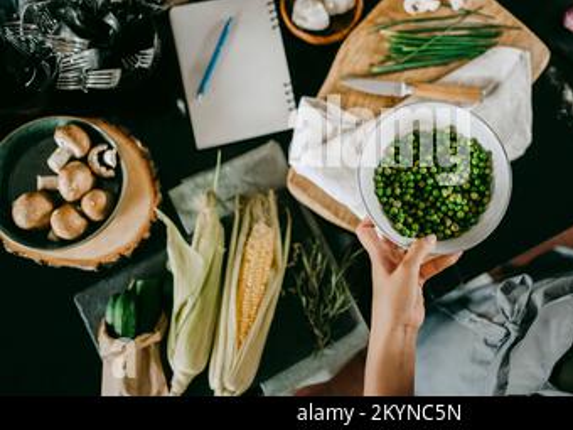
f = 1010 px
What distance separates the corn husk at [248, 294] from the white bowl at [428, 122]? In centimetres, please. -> 30.5 cm
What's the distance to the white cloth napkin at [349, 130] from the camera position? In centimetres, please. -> 126.5 cm
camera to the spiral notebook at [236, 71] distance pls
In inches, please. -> 50.6 in
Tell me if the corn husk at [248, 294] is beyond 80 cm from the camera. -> yes
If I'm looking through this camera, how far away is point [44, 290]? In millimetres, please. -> 1236 mm
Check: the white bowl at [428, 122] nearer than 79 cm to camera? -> no
